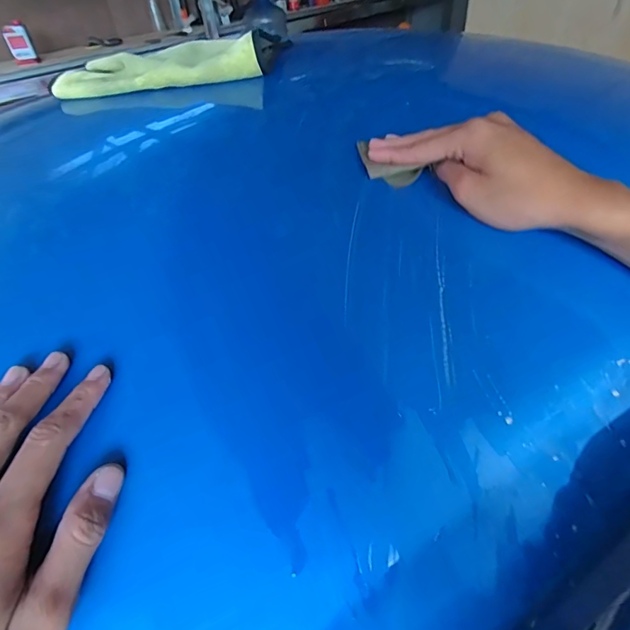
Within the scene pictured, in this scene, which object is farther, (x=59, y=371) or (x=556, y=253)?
(x=556, y=253)

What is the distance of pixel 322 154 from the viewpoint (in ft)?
1.186

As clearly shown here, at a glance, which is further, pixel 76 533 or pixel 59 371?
pixel 59 371

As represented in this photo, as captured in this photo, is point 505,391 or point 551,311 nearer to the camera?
point 505,391

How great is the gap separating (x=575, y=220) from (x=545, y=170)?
0.127 feet

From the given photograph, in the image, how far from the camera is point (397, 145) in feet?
1.096

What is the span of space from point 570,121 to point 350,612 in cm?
79.6

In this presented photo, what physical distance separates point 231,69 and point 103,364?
16.49 inches

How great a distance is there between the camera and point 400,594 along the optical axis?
0.204m

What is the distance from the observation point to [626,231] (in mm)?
262

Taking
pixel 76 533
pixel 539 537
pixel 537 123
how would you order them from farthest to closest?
pixel 537 123 > pixel 539 537 > pixel 76 533

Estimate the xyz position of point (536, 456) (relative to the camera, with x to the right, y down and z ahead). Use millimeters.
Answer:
(128, 81, 238)

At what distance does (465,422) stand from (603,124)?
0.678 meters

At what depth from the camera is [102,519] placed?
0.186 meters

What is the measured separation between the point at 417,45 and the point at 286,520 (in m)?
0.726

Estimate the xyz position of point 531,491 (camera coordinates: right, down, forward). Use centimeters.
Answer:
(12.0, 9.8, 23.1)

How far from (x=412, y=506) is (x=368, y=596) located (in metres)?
0.047

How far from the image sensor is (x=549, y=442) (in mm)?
242

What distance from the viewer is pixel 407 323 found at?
258 millimetres

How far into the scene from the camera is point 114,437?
0.700 ft

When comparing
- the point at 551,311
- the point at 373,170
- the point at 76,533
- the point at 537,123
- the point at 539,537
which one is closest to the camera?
the point at 76,533

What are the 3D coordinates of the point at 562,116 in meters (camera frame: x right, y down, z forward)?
(0.416, -0.334, 0.697)

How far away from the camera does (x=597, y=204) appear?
0.868 feet
